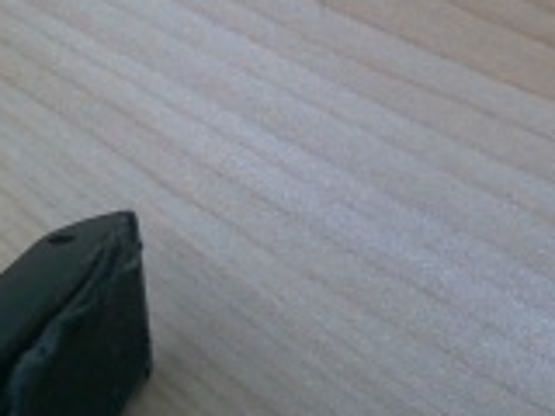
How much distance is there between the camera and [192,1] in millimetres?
138

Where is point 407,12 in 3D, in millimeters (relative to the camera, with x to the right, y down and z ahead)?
(23, -35, 133)

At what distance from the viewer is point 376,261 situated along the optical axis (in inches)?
4.34

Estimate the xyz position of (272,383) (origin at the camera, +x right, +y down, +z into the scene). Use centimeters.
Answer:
(0.0, 2.4, 10.3)

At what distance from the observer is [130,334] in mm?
87

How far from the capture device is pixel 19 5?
0.14m

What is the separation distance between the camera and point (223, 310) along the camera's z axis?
109 mm

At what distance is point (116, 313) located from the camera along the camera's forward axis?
0.265 ft

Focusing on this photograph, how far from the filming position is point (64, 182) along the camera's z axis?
0.12 meters

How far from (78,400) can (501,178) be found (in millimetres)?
72

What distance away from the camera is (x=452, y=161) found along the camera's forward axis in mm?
117

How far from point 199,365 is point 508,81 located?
0.223 feet

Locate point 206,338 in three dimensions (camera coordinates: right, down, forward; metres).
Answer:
(-0.010, 0.018, 0.107)

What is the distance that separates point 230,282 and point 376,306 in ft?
0.07

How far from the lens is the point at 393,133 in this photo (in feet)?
0.40

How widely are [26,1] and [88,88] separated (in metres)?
0.02

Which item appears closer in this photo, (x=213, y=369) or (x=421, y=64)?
(x=213, y=369)

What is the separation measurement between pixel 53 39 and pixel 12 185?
0.03 metres

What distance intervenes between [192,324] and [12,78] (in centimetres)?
5.6
